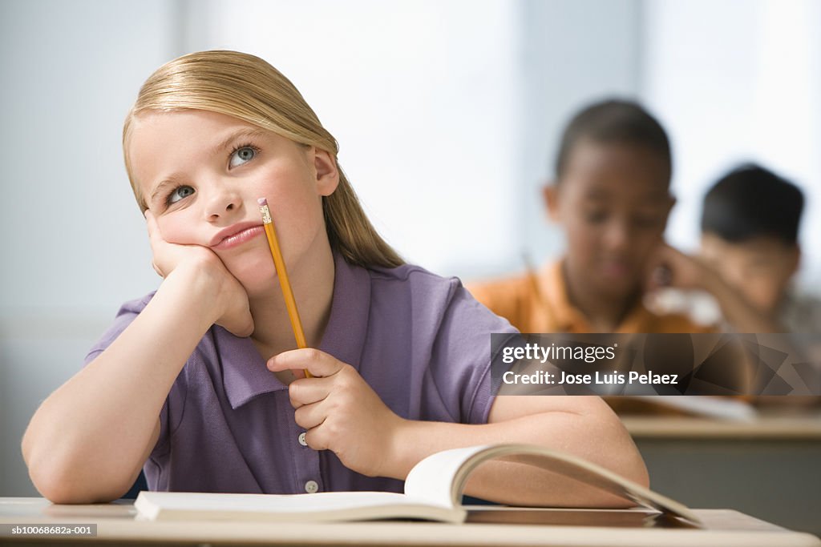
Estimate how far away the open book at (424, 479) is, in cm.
141.4
